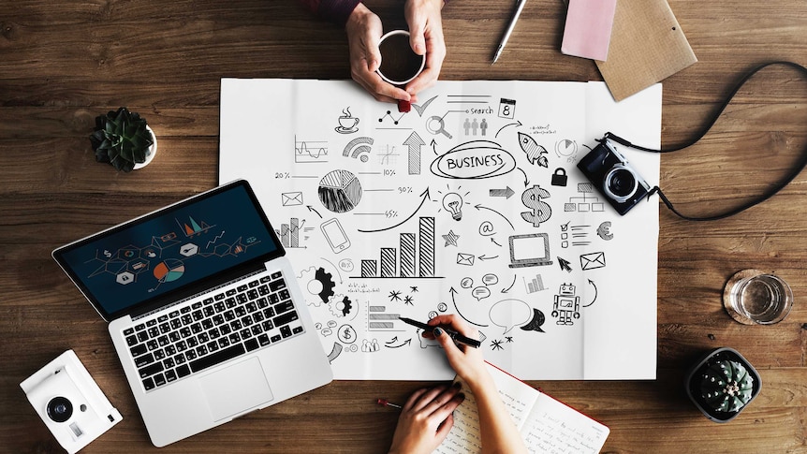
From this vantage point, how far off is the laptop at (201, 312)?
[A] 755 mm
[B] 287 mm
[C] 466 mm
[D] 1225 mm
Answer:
D
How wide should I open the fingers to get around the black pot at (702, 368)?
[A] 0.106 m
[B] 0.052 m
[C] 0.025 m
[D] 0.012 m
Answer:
A
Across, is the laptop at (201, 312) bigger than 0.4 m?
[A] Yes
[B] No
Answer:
B
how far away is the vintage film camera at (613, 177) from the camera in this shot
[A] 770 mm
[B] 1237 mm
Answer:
B
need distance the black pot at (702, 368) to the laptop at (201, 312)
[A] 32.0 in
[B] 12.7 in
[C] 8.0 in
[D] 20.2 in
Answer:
A
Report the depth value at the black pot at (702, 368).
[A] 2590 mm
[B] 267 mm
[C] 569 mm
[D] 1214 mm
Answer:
D
